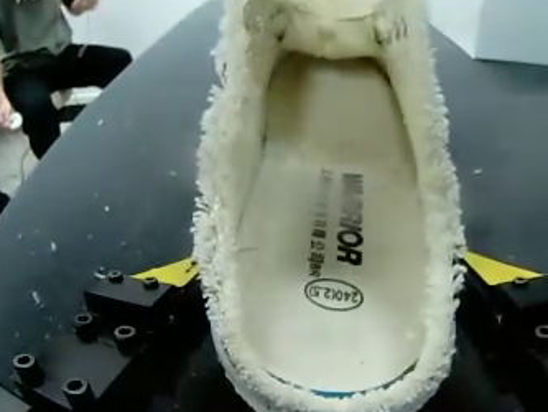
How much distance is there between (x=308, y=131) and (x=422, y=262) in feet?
0.26

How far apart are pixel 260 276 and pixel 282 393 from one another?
40 millimetres

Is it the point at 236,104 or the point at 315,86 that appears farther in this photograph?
the point at 315,86

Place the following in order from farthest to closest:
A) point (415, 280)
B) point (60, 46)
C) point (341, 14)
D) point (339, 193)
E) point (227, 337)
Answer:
point (60, 46) > point (341, 14) > point (339, 193) > point (415, 280) > point (227, 337)

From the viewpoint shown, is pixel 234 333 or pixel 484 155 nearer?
pixel 234 333

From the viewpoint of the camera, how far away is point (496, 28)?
0.28m

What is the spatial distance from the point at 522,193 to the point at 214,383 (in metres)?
0.18

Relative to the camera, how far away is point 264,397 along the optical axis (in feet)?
0.25

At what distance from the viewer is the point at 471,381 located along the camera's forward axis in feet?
0.32

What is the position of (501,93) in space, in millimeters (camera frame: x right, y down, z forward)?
(198, -93, 246)

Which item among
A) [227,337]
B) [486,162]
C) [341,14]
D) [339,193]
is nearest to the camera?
[227,337]

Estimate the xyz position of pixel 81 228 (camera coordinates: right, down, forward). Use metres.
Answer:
(-0.102, 0.016, 0.164)

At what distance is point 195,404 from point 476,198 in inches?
6.36

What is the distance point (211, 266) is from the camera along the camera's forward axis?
88 mm

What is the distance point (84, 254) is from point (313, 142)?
12.2 cm

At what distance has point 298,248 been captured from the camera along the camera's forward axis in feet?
0.38

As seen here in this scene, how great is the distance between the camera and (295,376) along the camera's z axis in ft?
0.27

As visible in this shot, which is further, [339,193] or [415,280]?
[339,193]

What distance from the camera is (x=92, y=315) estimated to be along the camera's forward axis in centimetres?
8.1

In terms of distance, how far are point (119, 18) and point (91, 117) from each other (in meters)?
1.44

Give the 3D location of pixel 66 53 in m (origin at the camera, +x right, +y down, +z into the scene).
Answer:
(-0.788, -0.490, 1.025)

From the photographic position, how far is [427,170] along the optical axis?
97mm

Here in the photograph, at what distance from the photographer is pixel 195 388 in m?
0.11
